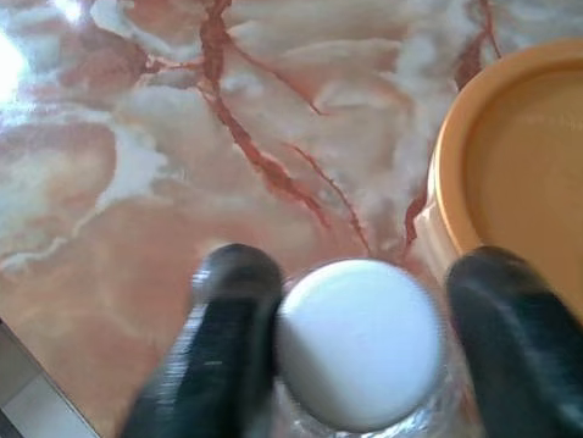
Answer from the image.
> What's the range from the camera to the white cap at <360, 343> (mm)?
76 mm
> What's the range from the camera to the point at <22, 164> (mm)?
265 mm
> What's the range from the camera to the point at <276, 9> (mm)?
295 mm
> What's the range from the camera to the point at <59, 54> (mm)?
294 mm
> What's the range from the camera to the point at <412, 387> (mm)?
73 mm
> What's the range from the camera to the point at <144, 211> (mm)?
246 mm
